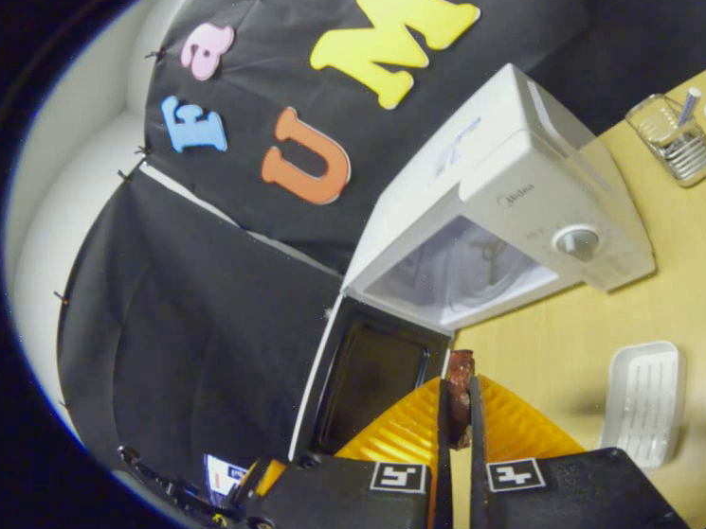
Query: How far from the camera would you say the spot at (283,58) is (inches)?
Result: About 24.7 inches.
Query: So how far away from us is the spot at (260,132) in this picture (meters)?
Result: About 0.842 meters.
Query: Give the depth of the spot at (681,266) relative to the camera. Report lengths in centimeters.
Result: About 18.3 centimeters.
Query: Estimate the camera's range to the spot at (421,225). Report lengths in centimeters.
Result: About 32.2 centimeters.
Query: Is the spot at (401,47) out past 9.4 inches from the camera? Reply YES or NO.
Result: YES.
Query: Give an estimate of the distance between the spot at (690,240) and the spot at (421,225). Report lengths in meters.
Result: About 0.337 meters.
